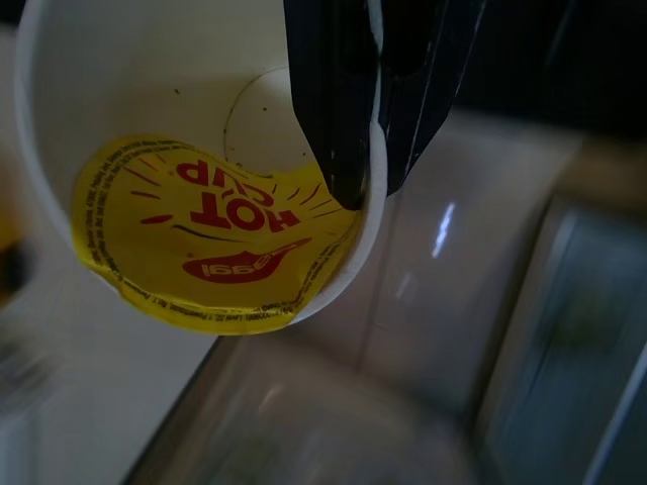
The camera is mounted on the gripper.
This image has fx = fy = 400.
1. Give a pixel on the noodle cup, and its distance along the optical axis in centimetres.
(218, 218), 12.4 centimeters
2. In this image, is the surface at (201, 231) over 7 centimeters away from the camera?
yes
